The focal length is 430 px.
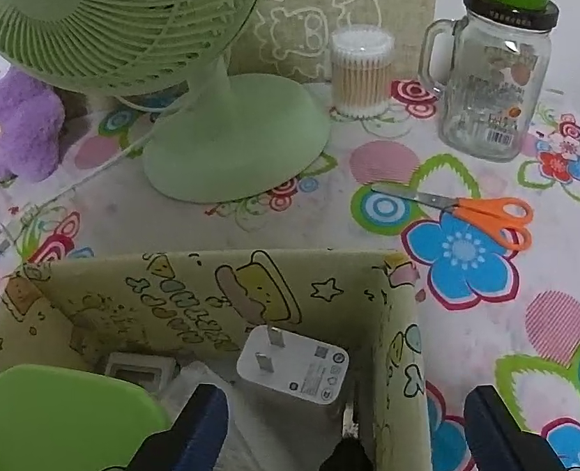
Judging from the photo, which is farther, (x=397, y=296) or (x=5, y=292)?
(x=5, y=292)

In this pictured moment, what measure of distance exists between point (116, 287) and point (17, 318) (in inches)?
2.34

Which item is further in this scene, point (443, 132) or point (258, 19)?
point (258, 19)

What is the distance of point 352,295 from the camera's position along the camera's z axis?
7.34 inches

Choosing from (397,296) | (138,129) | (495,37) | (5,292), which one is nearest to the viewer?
(397,296)

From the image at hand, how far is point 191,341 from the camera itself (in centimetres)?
22.1

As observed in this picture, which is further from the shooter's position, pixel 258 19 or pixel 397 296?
pixel 258 19

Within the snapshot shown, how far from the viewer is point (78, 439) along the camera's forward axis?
0.372ft

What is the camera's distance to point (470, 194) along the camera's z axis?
316 millimetres

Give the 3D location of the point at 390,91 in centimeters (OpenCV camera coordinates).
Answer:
(9.1, -13.9, 38.6)

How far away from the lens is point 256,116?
1.212 ft

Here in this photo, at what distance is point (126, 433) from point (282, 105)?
0.319m

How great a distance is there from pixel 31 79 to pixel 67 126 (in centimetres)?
11.7

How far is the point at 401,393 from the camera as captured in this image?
0.447 ft

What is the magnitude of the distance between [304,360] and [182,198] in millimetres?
208

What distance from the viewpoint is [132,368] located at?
0.749ft

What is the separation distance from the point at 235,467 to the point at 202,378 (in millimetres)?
54

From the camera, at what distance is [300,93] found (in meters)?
0.389

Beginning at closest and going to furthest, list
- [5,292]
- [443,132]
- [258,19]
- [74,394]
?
[74,394]
[5,292]
[443,132]
[258,19]

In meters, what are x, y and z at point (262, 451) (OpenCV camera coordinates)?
(-0.017, 0.114, 0.207)

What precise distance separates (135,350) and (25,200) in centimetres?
26.7

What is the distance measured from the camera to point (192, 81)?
1.071 ft

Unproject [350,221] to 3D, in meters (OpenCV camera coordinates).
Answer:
(0.044, -0.010, 0.311)
